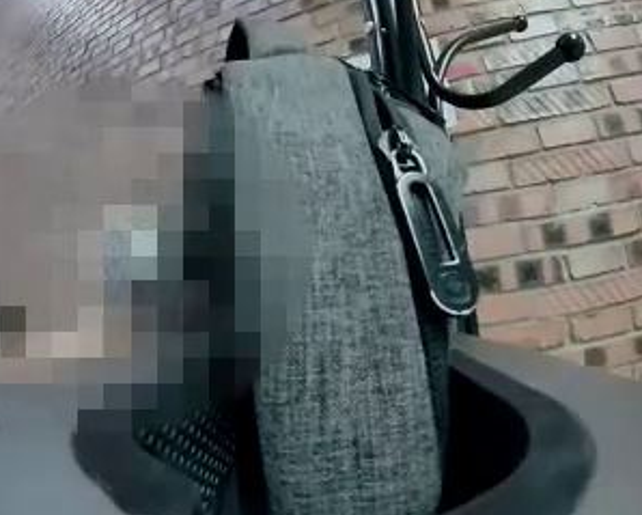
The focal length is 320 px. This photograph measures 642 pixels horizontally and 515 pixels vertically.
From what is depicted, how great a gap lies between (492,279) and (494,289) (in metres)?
0.020

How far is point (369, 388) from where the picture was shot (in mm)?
79

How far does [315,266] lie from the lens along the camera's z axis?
0.082 m

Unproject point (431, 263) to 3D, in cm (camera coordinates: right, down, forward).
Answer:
(3.0, 0.2, 8.5)

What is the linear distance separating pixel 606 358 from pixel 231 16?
1244mm

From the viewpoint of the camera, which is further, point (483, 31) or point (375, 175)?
point (483, 31)

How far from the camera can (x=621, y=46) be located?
0.415 m

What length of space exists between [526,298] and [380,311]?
59.2 centimetres

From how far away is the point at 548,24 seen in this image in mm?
469

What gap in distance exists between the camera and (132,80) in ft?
3.077

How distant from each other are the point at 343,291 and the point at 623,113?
28.68 inches

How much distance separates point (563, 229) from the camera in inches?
20.12

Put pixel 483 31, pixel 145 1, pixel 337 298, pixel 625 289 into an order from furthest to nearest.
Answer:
pixel 145 1 > pixel 625 289 > pixel 483 31 > pixel 337 298

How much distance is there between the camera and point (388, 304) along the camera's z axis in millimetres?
82

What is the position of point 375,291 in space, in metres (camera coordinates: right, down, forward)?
(0.014, 0.009, 0.082)

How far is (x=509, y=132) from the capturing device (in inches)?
20.90

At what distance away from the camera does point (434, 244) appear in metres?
0.087

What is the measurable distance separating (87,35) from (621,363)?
7.006 ft

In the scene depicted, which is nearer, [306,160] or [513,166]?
[306,160]

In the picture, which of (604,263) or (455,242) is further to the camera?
(604,263)

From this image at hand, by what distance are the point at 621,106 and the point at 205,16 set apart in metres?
1.142

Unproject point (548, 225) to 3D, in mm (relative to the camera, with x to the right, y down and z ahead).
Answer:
(415, -41, 521)

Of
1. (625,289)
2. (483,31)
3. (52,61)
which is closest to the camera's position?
(483,31)
